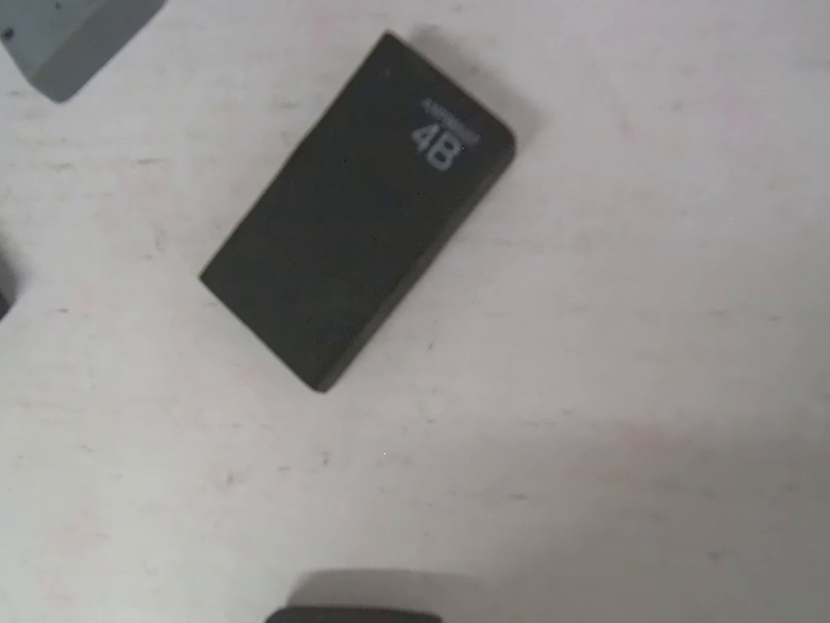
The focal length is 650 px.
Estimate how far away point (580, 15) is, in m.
0.09
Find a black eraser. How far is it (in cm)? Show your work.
Position in the image: (408, 150)
Edges: (258, 337), (457, 85)
Size in the image = √((457 − 258)² + (337 − 85)²) = 321 px
True size ≈ 4.2 cm
Distance = focal length × true size / size in the image = 650 × 4.2 / 321 = 8.5 cm
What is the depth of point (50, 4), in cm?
9.8
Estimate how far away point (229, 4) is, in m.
0.10
